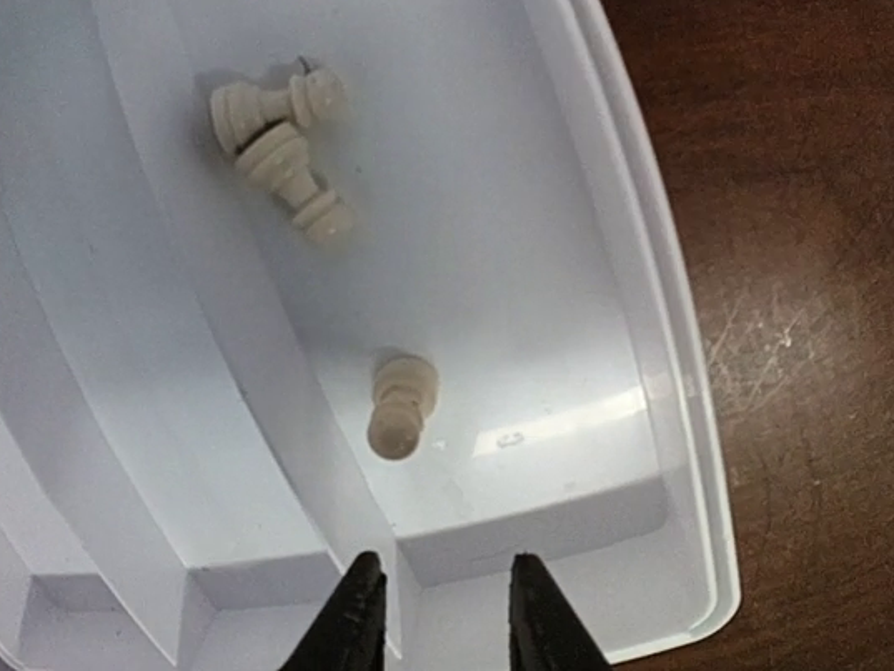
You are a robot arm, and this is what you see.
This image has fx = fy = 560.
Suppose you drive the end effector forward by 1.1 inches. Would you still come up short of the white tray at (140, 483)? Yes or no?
yes
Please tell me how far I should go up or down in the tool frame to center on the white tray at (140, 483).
down by 1.3 inches
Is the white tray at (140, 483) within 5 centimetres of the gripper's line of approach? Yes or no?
no
